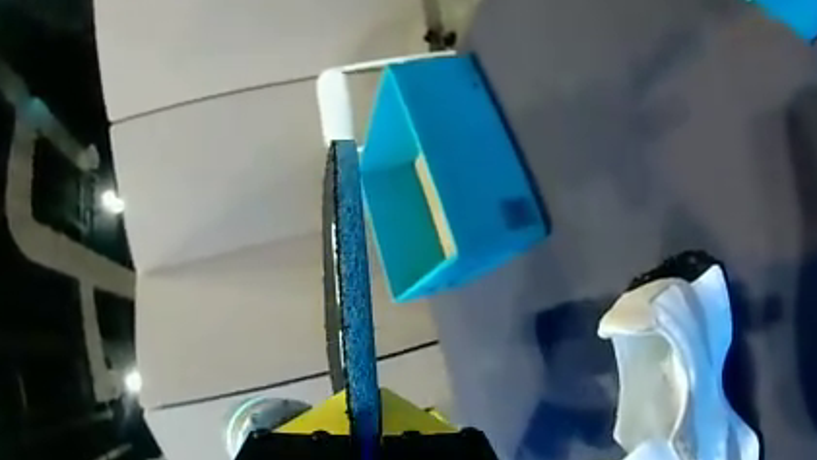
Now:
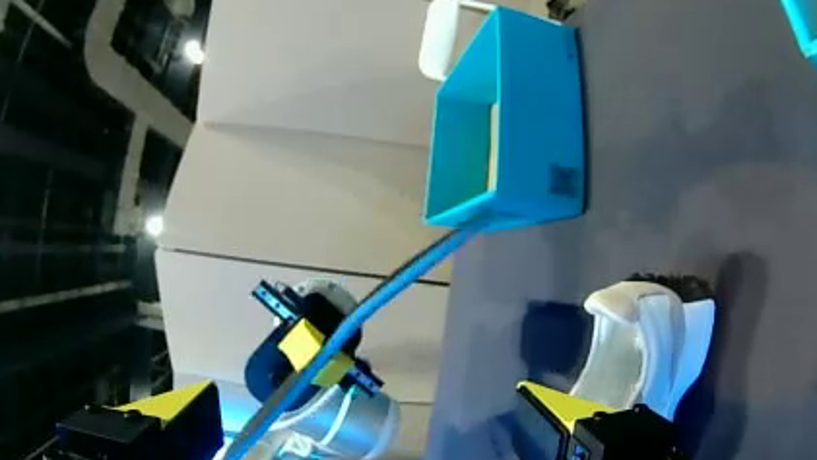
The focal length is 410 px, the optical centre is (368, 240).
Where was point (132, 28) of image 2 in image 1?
[49, 194]
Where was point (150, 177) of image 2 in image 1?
[112, 336]
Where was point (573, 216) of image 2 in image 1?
[540, 241]
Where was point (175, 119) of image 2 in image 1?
[116, 272]
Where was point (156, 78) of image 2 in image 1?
[85, 238]
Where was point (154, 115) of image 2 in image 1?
[95, 275]
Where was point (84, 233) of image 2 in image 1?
[69, 409]
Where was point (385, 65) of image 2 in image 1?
[295, 156]
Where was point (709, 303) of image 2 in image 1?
[714, 269]
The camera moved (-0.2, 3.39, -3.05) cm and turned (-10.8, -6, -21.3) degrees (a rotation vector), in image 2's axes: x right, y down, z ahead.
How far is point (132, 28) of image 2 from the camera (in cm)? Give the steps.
Same point in image 1: (49, 194)
Lens distortion: too large to triangulate
Estimated depth ~ 405.9 cm
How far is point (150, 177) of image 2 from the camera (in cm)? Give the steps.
Same point in image 1: (112, 336)
Lens distortion: too large to triangulate
Estimated depth ~ 536.6 cm
